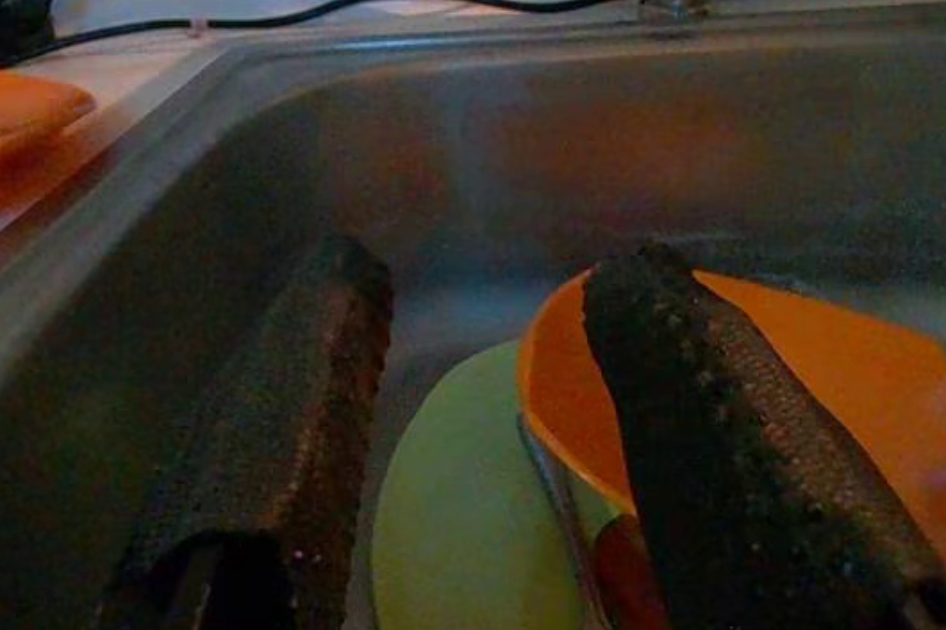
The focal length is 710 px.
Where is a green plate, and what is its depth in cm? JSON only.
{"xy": [473, 579], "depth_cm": 28.8}
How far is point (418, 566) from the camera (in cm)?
29.4
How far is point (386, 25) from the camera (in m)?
0.43
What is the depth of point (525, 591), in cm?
28.2
